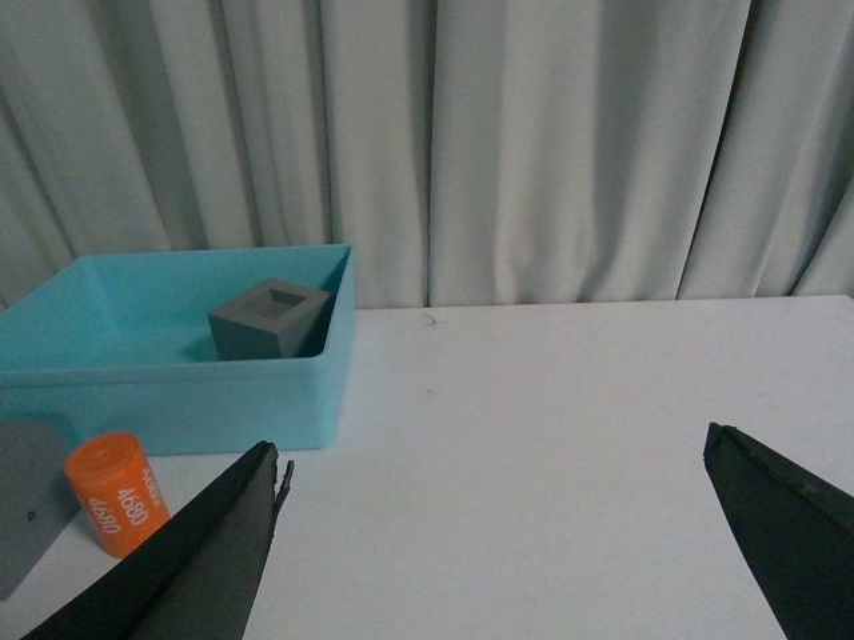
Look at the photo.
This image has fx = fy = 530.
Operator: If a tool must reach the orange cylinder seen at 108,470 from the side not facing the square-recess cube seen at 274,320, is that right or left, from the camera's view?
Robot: Left
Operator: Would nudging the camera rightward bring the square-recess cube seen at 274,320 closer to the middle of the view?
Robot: No
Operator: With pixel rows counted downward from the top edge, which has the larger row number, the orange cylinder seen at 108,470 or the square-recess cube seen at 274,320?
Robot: The orange cylinder
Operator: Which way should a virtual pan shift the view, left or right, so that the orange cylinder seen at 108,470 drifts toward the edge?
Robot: Right
